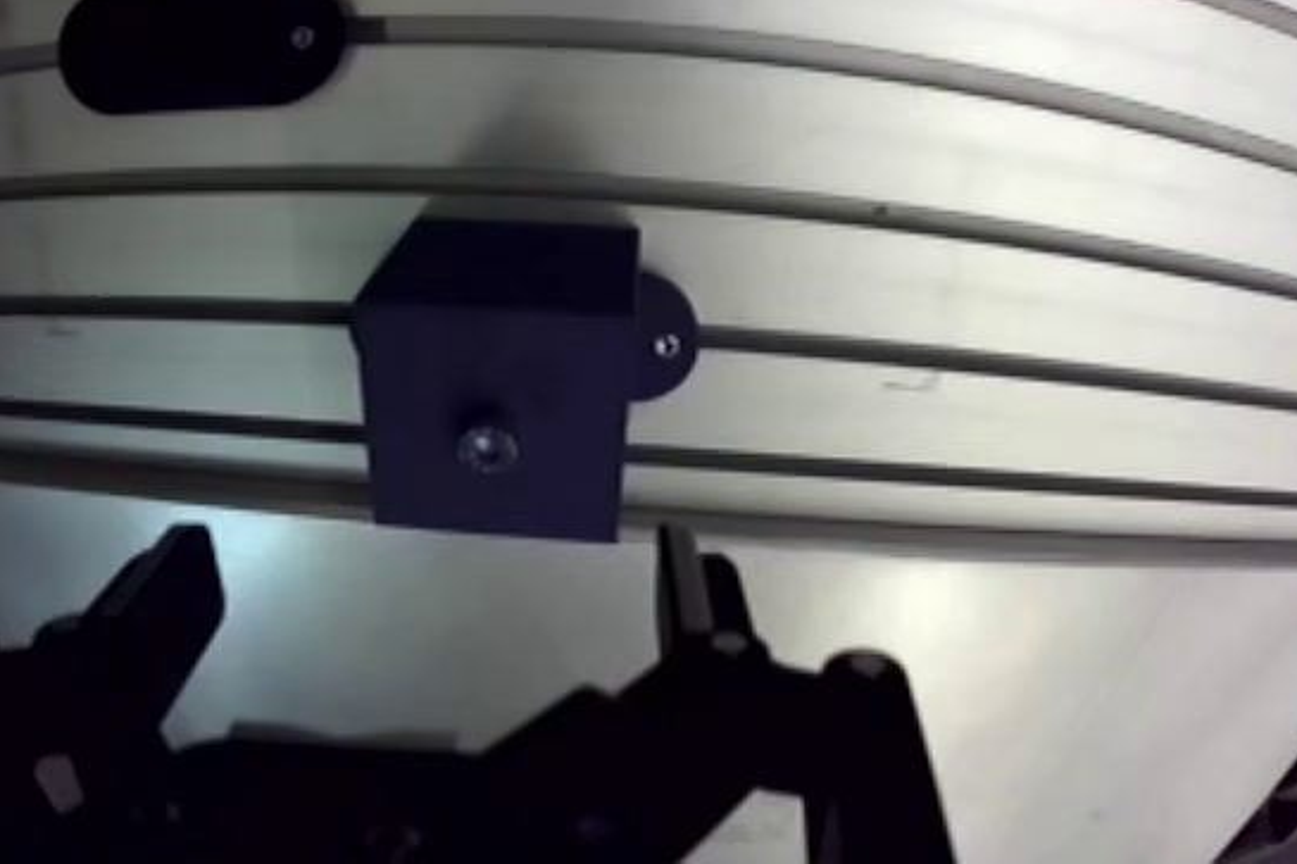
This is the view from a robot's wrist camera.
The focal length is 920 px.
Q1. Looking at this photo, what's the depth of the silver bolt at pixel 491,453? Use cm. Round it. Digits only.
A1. 25

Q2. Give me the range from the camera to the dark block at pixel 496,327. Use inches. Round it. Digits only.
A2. 9

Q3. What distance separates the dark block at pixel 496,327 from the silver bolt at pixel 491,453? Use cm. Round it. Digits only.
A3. 4

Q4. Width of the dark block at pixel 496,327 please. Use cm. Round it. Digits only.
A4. 7

